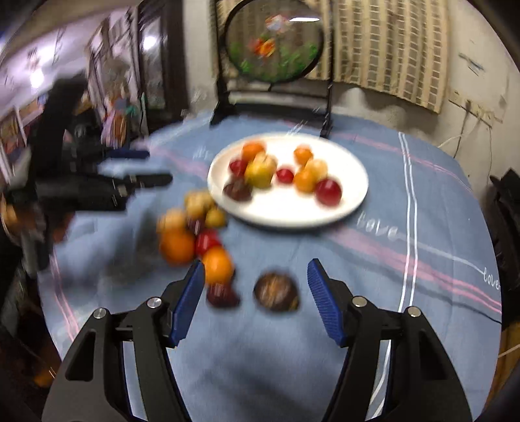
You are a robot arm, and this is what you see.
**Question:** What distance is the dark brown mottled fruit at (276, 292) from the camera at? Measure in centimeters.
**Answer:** Roughly 17.4 centimeters from the viewpoint.

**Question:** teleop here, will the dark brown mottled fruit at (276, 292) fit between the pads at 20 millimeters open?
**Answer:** No

